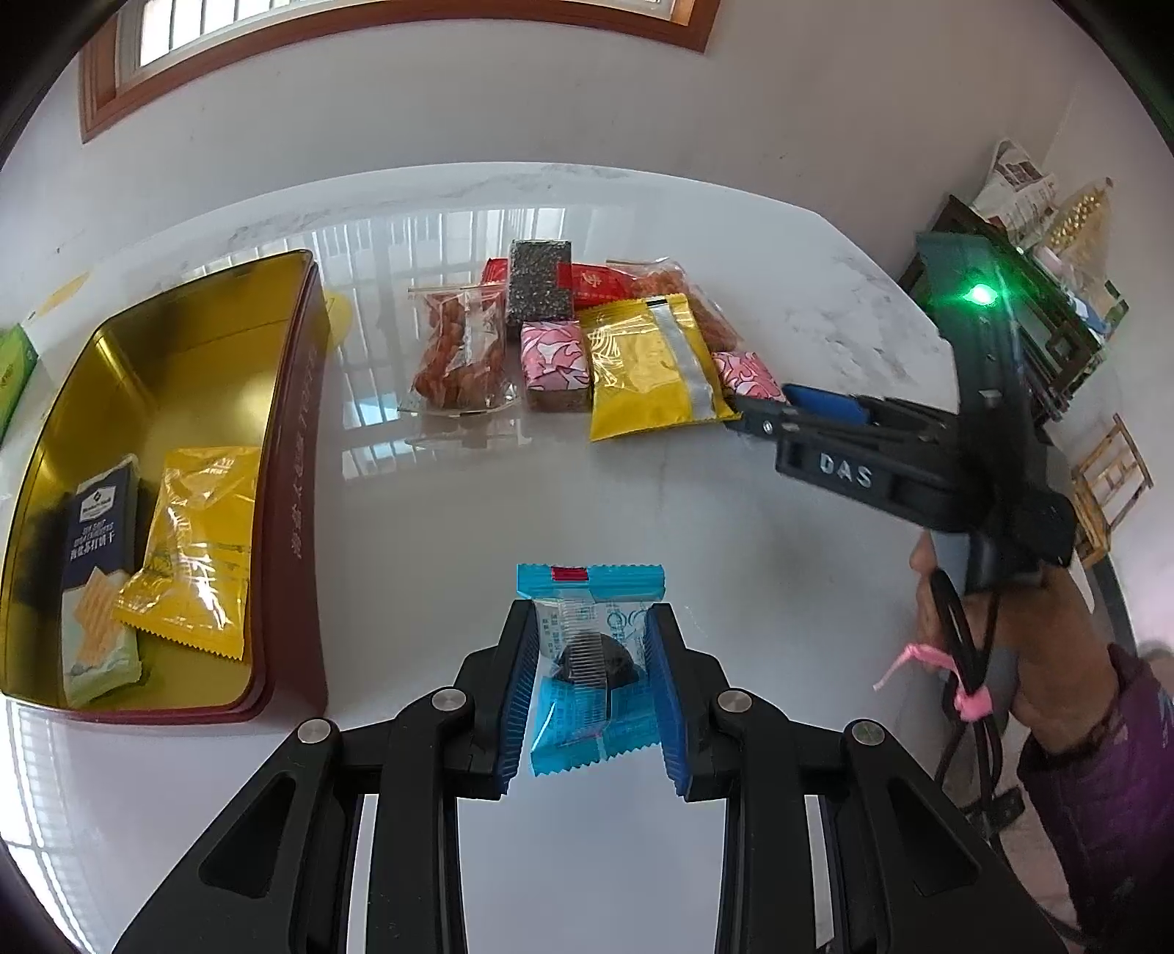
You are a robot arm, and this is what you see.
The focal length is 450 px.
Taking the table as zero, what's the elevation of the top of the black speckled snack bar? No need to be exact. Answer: 2 in
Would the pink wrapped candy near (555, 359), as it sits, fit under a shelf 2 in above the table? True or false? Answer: True
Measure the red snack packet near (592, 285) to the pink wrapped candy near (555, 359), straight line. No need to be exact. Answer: 3 in
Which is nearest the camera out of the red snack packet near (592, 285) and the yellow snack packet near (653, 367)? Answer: The yellow snack packet
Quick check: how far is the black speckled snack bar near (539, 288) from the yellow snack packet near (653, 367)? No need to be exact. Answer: 3 in
